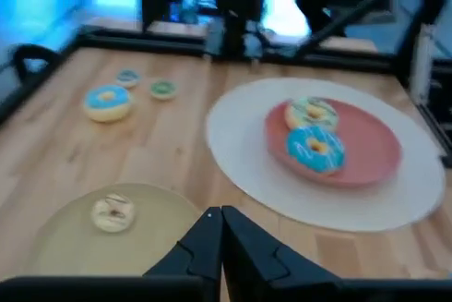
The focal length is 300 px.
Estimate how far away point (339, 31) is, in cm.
62.3
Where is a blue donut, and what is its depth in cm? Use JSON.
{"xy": [315, 146], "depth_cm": 41.9}
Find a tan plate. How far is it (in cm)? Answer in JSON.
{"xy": [76, 249], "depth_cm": 32.7}
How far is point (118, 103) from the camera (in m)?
0.496
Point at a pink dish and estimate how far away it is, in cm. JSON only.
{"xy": [369, 138], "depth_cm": 46.8}
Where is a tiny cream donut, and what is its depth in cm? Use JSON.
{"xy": [108, 102], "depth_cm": 50.0}
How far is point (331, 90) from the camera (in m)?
0.604
